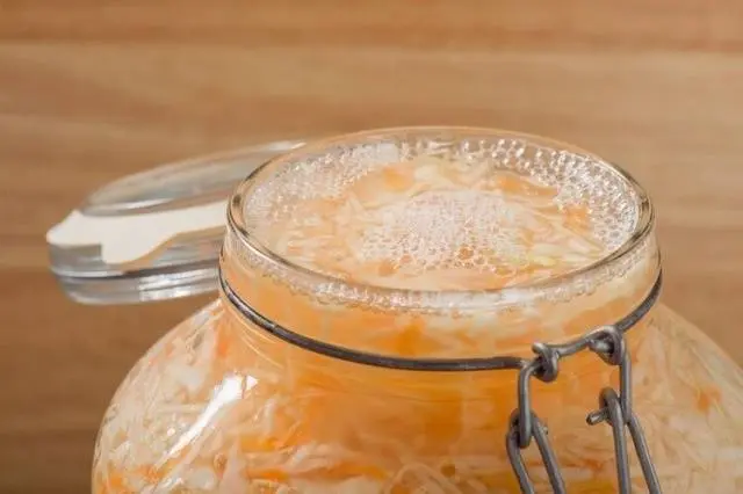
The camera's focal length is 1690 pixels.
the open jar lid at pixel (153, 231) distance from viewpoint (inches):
18
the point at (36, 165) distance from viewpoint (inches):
23
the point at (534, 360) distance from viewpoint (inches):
14
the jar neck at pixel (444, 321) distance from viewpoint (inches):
14
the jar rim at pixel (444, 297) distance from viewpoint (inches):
14
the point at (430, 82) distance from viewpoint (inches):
23
